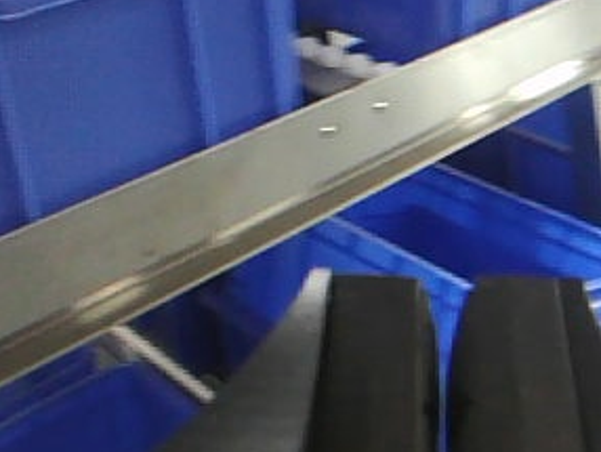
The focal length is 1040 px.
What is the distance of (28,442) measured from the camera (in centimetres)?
119.5

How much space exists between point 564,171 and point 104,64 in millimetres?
941

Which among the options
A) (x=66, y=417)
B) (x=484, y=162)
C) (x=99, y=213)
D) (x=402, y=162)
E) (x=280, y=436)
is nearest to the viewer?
(x=280, y=436)

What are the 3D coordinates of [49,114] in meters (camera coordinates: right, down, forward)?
(-0.160, -0.073, 0.686)

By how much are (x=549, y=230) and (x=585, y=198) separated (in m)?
0.103

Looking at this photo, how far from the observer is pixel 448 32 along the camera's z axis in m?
0.908

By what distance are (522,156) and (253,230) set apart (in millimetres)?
849

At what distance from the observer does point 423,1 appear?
2.957 ft

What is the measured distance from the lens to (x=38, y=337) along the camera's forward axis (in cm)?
72.7

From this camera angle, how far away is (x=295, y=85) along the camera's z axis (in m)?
0.812

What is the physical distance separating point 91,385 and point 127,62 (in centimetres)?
59.4

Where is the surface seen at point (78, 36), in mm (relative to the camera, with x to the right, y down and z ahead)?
(-142, -122, 679)

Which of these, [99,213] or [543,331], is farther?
[99,213]

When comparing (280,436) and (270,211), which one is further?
(270,211)

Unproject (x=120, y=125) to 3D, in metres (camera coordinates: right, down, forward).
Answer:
(-0.122, -0.070, 0.725)

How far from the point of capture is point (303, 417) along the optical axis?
0.092 metres

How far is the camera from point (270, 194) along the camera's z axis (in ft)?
2.663

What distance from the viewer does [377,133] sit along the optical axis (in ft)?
2.848

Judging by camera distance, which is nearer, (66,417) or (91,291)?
(91,291)

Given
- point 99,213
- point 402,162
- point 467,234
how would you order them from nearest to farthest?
1. point 99,213
2. point 402,162
3. point 467,234

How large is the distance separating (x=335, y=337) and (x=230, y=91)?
67.6 cm

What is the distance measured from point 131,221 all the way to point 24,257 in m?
0.077

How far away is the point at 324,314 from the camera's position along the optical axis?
112 millimetres
